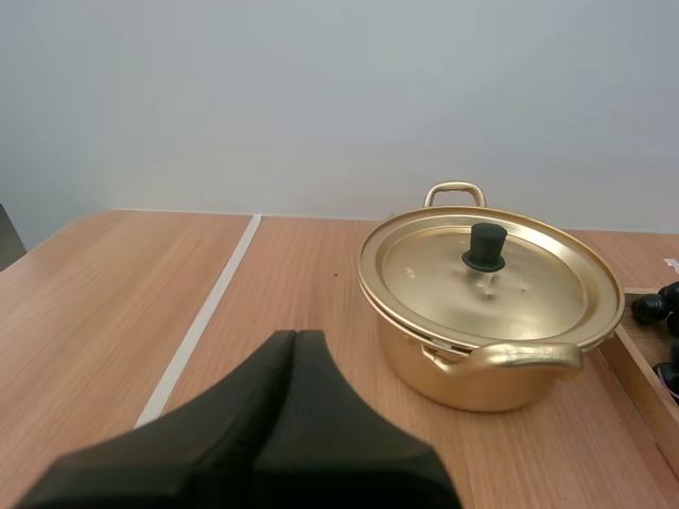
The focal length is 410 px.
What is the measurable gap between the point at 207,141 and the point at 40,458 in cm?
33.3

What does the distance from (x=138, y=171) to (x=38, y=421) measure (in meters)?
0.312

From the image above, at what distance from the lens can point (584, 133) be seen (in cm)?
42.4

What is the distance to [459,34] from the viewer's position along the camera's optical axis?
0.384 meters

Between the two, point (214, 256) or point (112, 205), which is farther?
point (112, 205)

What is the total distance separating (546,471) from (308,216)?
357 millimetres

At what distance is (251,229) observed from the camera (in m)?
0.477

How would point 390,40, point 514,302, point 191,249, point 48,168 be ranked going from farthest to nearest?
1. point 48,168
2. point 191,249
3. point 390,40
4. point 514,302

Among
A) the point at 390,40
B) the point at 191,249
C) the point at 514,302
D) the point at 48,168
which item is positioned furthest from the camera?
the point at 48,168

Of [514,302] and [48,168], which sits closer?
[514,302]

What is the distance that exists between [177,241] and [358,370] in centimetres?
26.6

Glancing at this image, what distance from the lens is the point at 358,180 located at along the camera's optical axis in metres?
0.473

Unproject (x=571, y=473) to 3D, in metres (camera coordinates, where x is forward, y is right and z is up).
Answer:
(0.232, 0.127, -0.125)

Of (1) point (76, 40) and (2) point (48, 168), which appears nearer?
(1) point (76, 40)

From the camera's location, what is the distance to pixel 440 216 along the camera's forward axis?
0.340 meters

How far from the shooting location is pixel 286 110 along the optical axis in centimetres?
43.5

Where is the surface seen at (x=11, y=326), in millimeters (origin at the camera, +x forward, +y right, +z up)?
(331, -272, -59)

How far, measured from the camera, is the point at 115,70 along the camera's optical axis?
0.424m

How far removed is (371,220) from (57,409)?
349 mm

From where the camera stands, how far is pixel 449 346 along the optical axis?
21.9cm

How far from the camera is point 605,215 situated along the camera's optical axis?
47.2cm

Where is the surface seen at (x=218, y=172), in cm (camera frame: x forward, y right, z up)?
(48.0, -15.0, 9.5)

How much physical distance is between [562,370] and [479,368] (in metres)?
0.037
